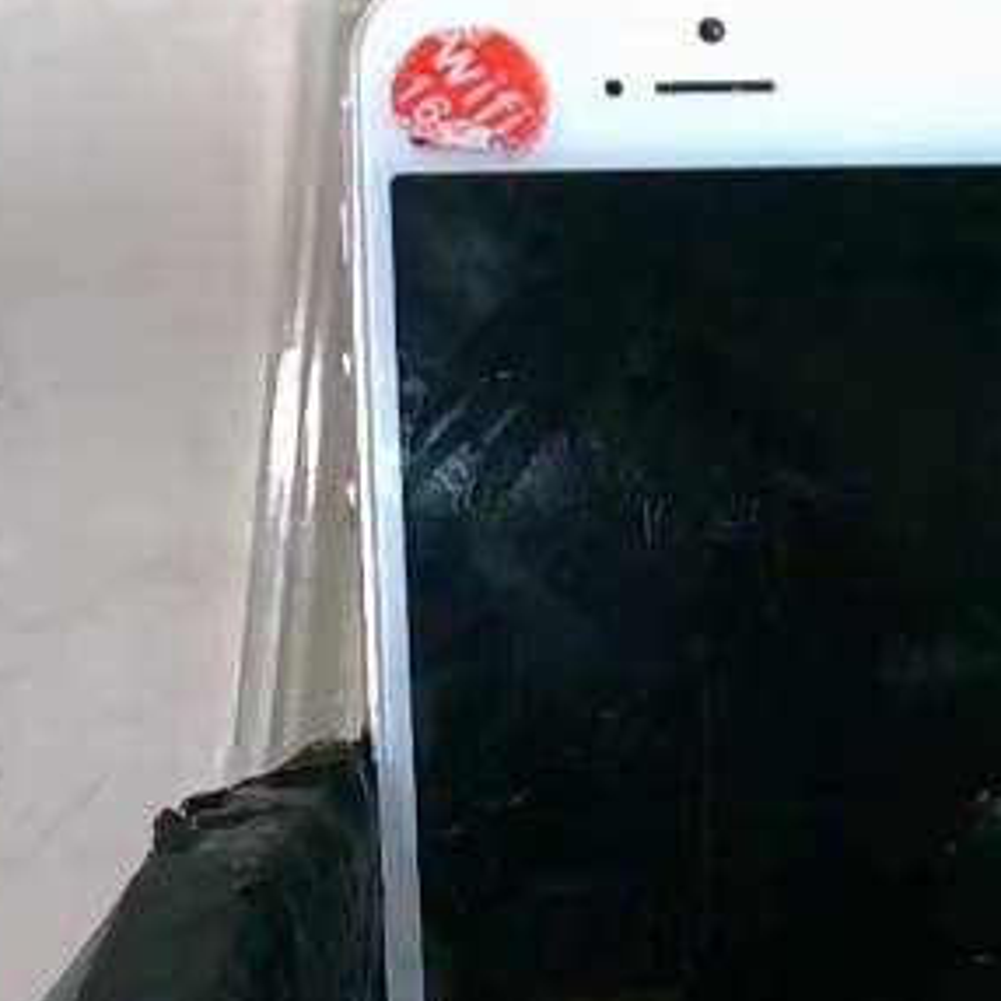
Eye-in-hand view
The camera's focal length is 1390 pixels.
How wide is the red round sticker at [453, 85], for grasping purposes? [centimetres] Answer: 1.1 centimetres
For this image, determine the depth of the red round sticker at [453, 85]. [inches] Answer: 4.0 inches
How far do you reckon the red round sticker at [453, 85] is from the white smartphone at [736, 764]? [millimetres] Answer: 54 millimetres
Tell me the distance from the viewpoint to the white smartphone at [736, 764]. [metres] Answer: 0.098 metres
